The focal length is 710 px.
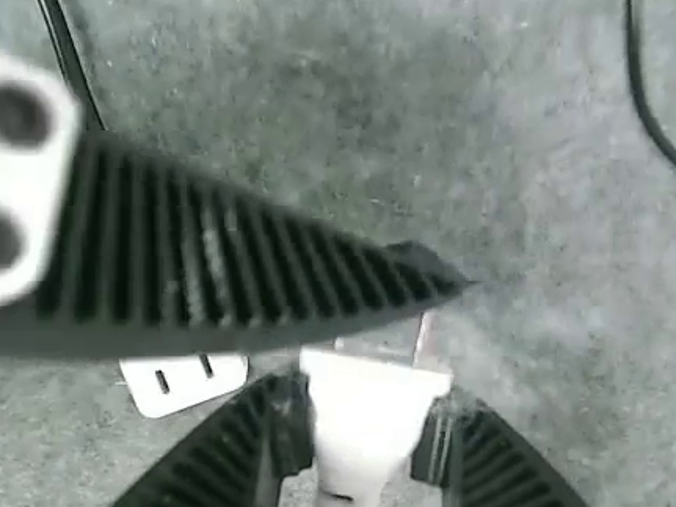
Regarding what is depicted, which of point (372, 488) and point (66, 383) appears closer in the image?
point (372, 488)

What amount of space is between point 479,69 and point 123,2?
0.106 m

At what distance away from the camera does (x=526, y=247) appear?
22.8 centimetres

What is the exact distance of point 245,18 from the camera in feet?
0.691

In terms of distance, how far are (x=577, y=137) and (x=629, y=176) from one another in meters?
0.023

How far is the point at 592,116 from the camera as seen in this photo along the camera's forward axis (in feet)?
0.743

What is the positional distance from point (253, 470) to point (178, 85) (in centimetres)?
13.6

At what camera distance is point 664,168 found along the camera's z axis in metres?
0.231

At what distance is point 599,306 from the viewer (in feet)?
0.767

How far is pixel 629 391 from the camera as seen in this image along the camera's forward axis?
23.9 centimetres

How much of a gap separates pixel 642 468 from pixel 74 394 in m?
0.189

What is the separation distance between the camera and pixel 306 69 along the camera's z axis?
21.4cm

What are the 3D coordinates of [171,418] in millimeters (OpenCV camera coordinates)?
(-51, 50, 220)

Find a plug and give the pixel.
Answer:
(358,451)

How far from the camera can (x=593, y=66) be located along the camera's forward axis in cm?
22.5

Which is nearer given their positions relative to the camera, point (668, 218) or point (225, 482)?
point (225, 482)

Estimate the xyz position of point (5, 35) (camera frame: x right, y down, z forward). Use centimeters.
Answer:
(-9.1, -6.0, 20.4)

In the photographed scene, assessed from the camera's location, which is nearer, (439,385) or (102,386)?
(439,385)
